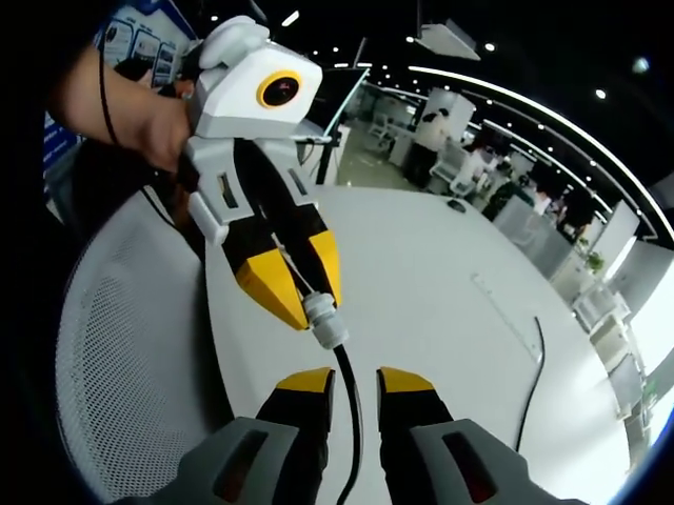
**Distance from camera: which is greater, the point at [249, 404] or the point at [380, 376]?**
The point at [249, 404]

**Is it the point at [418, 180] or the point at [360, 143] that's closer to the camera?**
The point at [418, 180]

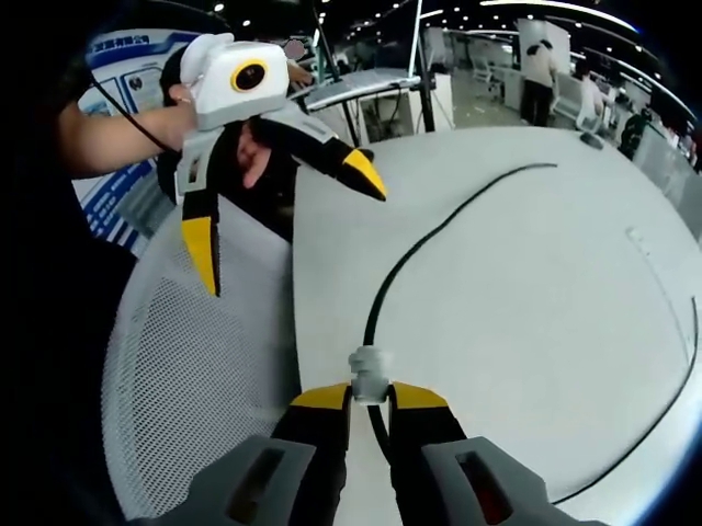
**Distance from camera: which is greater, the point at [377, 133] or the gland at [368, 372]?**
The point at [377, 133]

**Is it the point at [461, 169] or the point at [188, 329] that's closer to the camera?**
The point at [188, 329]

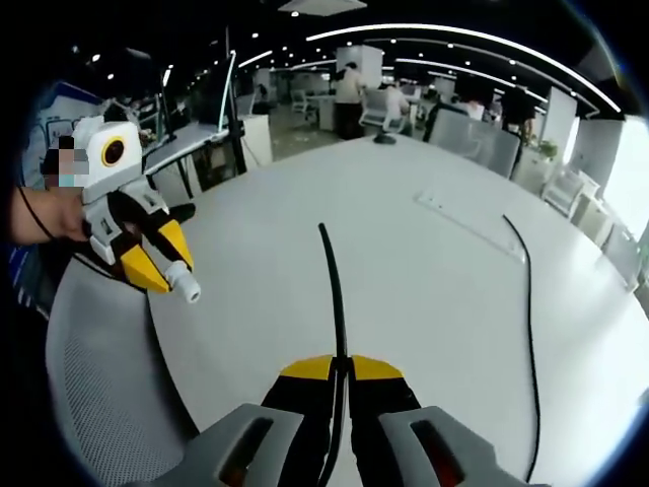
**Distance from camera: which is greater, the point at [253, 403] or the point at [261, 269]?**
The point at [261, 269]

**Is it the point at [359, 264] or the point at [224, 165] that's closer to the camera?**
The point at [359, 264]

